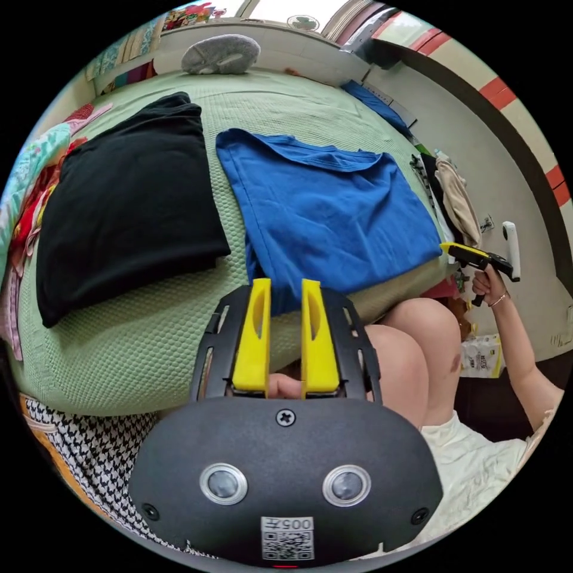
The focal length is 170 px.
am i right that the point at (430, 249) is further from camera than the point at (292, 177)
Yes.
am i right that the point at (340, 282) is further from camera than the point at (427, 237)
No.
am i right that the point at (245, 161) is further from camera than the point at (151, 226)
Yes.
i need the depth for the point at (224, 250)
19.9cm.
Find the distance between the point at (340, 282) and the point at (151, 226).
26.9cm.
